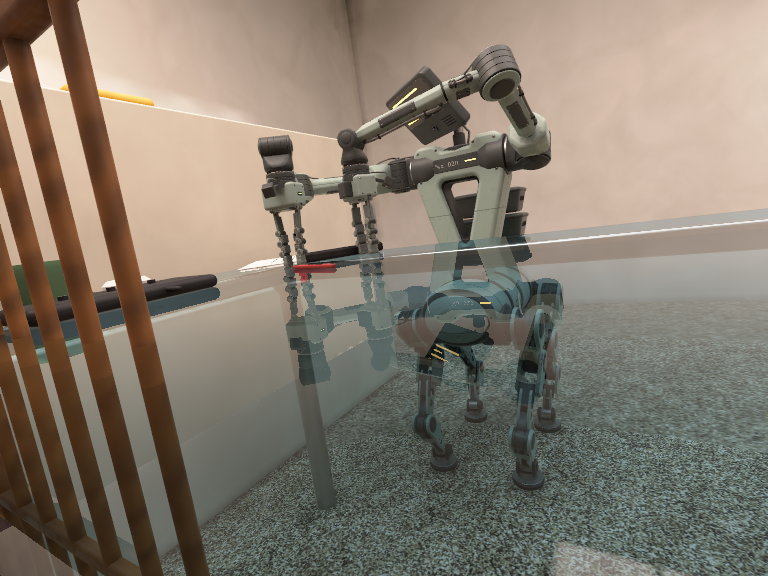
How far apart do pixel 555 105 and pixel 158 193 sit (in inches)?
115.67

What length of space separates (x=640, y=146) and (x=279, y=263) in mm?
2919

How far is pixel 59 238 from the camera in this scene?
1.028 feet

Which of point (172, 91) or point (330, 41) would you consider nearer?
point (172, 91)

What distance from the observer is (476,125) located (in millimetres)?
3411

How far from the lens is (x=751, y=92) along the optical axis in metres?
2.527

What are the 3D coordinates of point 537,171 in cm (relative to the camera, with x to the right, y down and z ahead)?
(122.6, -93.1, 324.2)

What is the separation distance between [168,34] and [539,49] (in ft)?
8.340

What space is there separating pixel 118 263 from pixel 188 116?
124.9 cm

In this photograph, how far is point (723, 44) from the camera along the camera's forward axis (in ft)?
8.361

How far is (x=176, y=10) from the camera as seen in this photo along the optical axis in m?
2.352

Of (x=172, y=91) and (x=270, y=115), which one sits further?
(x=270, y=115)

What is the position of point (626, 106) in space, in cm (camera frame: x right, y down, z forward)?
(171.1, -128.1, 286.3)

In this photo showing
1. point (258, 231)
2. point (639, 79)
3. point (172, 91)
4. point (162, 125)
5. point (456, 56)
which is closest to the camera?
point (162, 125)

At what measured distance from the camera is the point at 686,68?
8.728 ft

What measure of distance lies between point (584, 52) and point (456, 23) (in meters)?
1.054

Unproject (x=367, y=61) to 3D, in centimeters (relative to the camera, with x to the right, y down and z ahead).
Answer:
(-15.4, -212.0, 379.9)

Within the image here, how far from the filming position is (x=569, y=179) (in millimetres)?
3137

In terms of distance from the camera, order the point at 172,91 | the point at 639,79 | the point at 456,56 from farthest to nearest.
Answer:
1. the point at 456,56
2. the point at 639,79
3. the point at 172,91

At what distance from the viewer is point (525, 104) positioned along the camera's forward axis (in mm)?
942

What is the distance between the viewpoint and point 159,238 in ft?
3.983

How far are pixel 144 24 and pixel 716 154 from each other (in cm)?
355.5

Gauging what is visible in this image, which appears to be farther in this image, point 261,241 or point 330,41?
point 330,41
